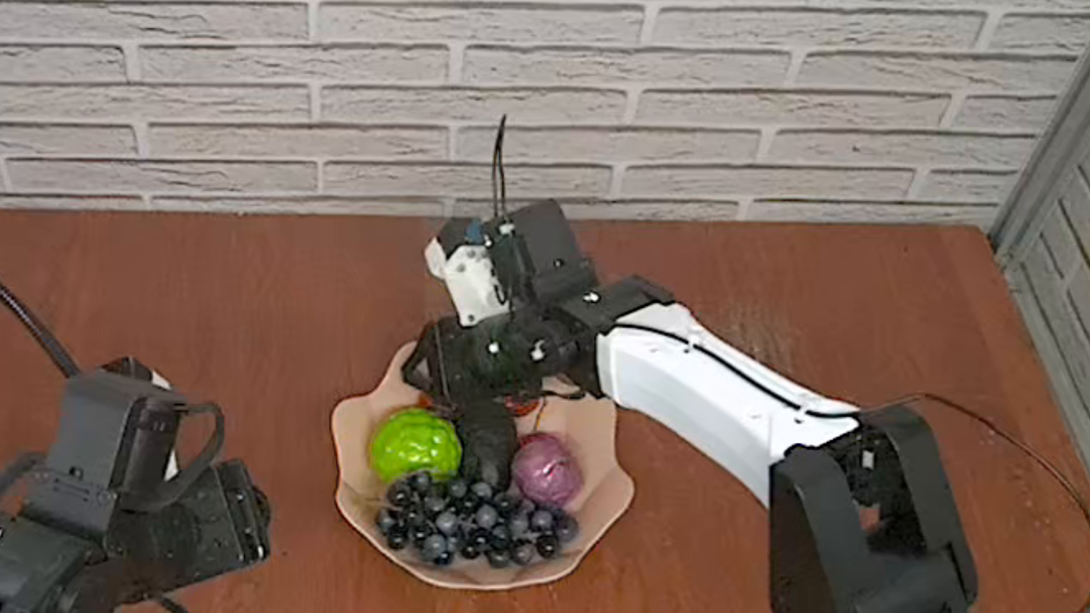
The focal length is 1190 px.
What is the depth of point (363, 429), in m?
1.02
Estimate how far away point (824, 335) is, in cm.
117.7
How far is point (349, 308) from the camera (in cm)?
118.5
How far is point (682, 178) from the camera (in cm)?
124.6
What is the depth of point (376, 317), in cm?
117.4
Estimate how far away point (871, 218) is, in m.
1.28
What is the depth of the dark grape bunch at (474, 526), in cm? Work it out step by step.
Edge pixels: (375, 512), (573, 540)
Actual size ≈ 16.2 cm
Size in the image = √((573 - 375)² + (540 - 512)²) = 200 px
Depth = focal length · actual size / size in the image = 1190 · 16.2 / 200 = 96.4 cm
